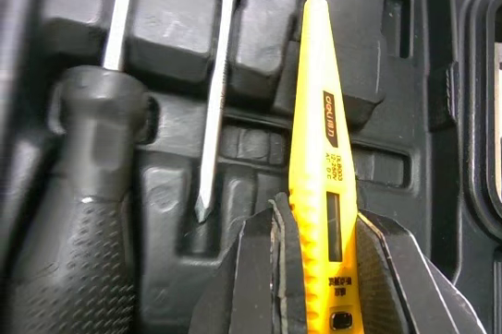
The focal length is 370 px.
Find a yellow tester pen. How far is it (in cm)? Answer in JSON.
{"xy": [320, 166], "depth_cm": 9.2}
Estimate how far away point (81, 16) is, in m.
0.095
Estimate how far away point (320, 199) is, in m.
0.089
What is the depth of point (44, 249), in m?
0.084
